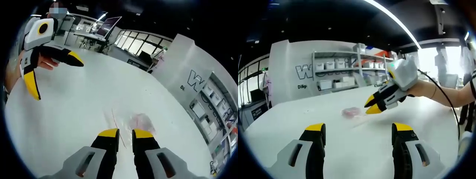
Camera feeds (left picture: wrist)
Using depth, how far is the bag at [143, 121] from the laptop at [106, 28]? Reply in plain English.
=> Around 739 millimeters.
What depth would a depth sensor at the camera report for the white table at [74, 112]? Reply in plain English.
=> About 142 millimeters from the camera.
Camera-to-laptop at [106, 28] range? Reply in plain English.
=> Estimated at 503 millimeters.
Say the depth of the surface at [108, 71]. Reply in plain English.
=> 400 millimeters from the camera.
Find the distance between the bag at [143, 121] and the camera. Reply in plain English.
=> Roughly 222 millimeters from the viewpoint.
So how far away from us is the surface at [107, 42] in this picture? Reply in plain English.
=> 626 millimeters, roughly.
